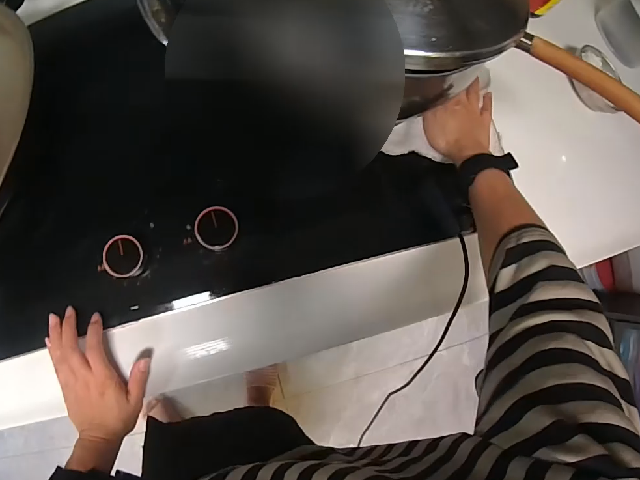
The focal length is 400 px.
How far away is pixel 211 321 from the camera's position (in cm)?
40.4

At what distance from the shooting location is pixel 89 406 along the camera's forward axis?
341 millimetres

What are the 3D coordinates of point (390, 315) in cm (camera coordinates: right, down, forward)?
(8.1, 8.2, 44.2)

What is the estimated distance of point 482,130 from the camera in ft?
1.513

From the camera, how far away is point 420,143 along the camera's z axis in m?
0.451

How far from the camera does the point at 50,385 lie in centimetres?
36.0

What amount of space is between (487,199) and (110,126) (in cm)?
49.4

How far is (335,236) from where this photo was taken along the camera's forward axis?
21.46 inches

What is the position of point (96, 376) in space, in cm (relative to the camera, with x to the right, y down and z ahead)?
(-22.6, 13.4, 34.3)

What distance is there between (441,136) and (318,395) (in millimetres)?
961

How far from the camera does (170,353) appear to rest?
393mm

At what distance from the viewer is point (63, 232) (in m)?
0.490

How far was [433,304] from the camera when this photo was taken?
17.98 inches

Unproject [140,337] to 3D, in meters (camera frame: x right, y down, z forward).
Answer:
(-0.192, 0.102, 0.390)

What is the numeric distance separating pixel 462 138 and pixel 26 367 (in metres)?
0.567

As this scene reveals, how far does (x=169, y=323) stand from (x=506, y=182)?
0.377m
